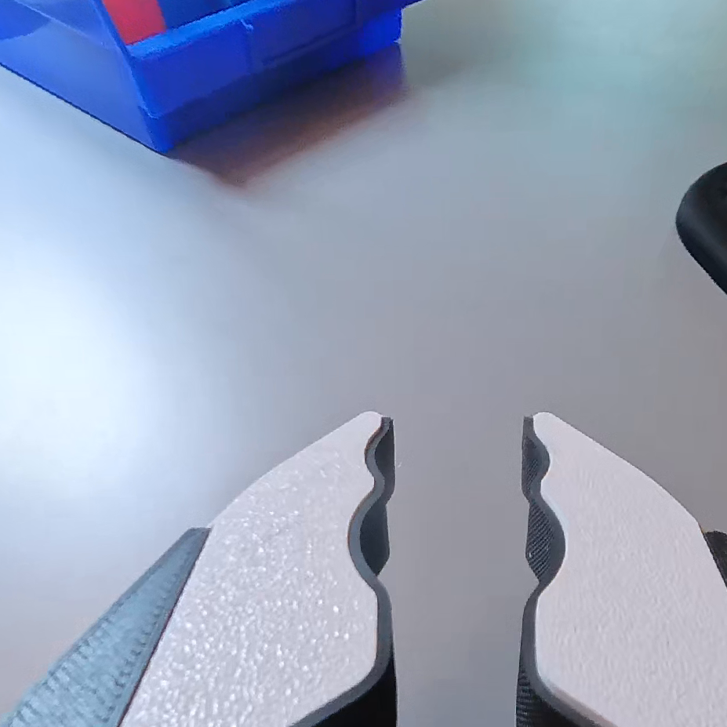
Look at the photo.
Prompt: which is nearer, the point at (481,227) or the point at (717,293)
Response: the point at (717,293)

Prompt: which is nearer, the point at (372,693) or the point at (722,240)
Response: the point at (372,693)

Prompt: From the camera, how far is the grey worktop at (115,323)? No need to be exact.
Response: approximately 0.28 metres

Prompt: how far the point at (481,227) from the grey worktop at (115,323)
No need to be exact.
Response: approximately 0.16 metres

Prompt: Find the depth of the point at (699,217). No need to be exact.
Response: approximately 0.28 metres

Prompt: what is distance of the point at (94,343) to the camera
No need to be exact.
Response: approximately 0.27 metres

